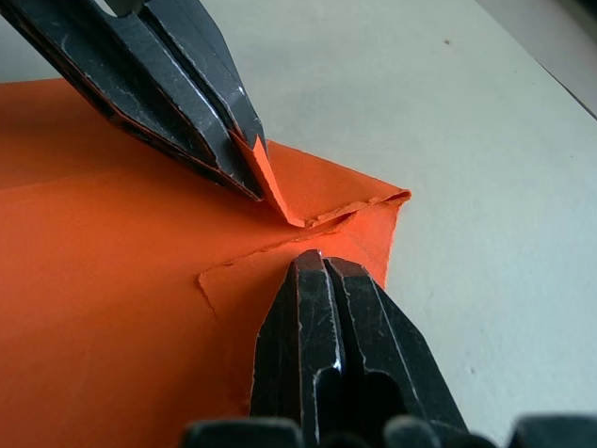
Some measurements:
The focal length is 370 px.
Find the sheet and give the pixel. (Use "unknown" if it's out of view.) -> 91,309
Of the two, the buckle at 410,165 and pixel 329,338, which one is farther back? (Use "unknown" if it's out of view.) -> unknown
